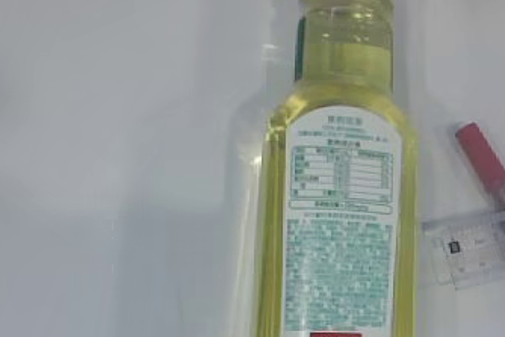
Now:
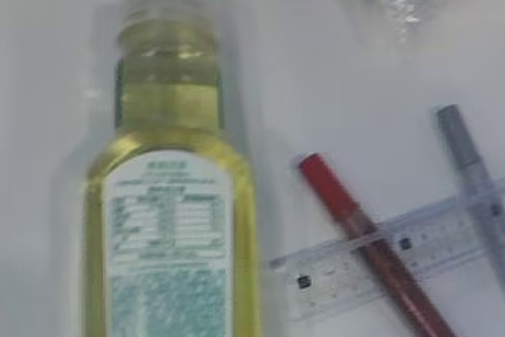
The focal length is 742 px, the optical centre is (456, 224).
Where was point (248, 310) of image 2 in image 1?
[408, 267]
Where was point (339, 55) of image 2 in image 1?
[503, 28]
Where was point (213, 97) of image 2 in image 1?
[387, 59]
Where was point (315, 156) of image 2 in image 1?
[472, 125]
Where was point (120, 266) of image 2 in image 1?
[297, 211]
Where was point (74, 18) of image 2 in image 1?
out of view
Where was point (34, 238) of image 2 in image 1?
[210, 179]
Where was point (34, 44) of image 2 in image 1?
out of view
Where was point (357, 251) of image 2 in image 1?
out of view
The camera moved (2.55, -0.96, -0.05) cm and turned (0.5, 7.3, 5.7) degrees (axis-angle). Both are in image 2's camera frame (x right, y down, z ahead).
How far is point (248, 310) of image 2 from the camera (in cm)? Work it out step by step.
Match in image 1: (408, 267)
Lens distortion: small
Corrected for the turn = (408, 267) rotated by (-0.5, -7.3, -5.7) degrees = (317, 284)
Shift in x = 317 - 248 = 69 px
Pixels from centre = 317 - 456 = -139 px
Depth = (focal length × move right - pixels from centre × move ahead) / shift = (742 × 2.55 - (-139) × (-0.05)) / 69 = (1892.1 - 6.95) / 69 = 1885.15 / 69 = 27.3 cm
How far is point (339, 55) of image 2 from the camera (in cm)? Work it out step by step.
Match in image 1: (503, 28)
Lens distortion: small
Corrected for the turn = (503, 28) rotated by (-0.5, -7.3, -5.7) degrees = (389, 36)
Shift in x = 389 - 339 = 50 px
Pixels from centre = 389 - 456 = -67 px
Depth = (focal length × move right - pixels from centre × move ahead) / shift = (742 × 2.55 - (-67) × (-0.05)) / 50 = (1892.1 - 3.35) / 50 = 1888.75 / 50 = 37.8 cm
